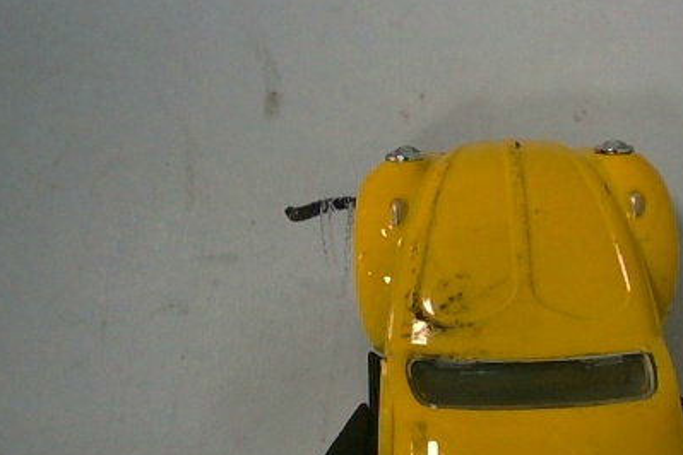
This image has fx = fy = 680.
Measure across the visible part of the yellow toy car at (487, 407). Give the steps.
Actual span ≈ 3.6 cm
Endpoints: (378, 412), (679, 400)
Span in pixels = √((679 − 378)² + (412 − 400)²) = 301 px
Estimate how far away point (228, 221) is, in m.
0.122
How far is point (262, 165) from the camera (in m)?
0.125
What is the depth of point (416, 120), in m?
0.129
